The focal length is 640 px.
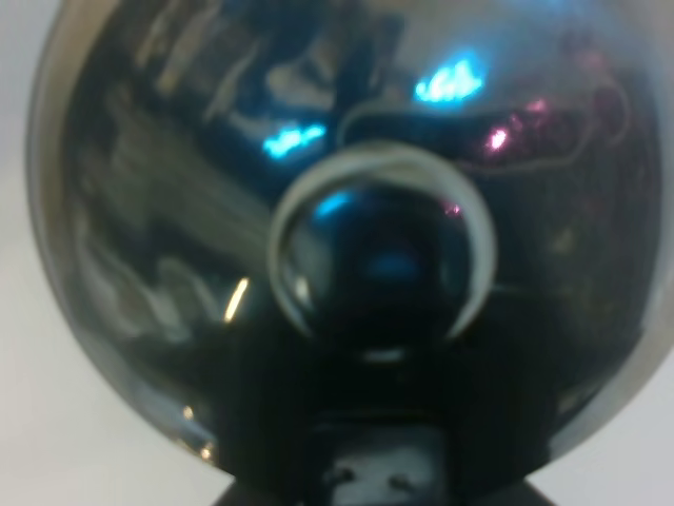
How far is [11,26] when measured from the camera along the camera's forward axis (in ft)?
0.569

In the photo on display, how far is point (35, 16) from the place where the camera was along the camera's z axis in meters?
0.176

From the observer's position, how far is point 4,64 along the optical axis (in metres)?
0.180

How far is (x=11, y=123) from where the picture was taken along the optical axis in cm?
19.3

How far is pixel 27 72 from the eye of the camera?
18.6 cm
